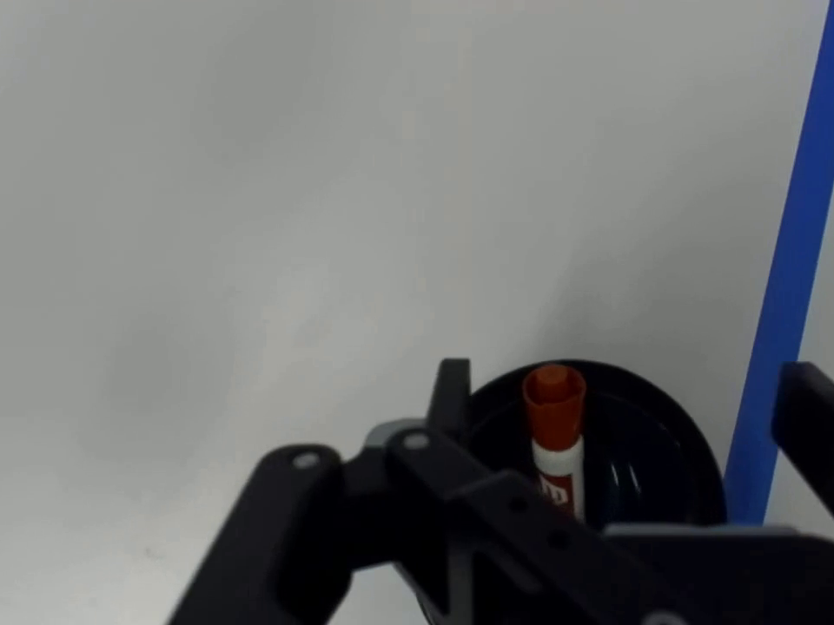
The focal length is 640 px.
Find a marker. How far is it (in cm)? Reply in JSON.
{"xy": [555, 387], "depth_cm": 18.6}
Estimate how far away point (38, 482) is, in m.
0.257
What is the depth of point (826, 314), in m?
0.316
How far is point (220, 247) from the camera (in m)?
0.283
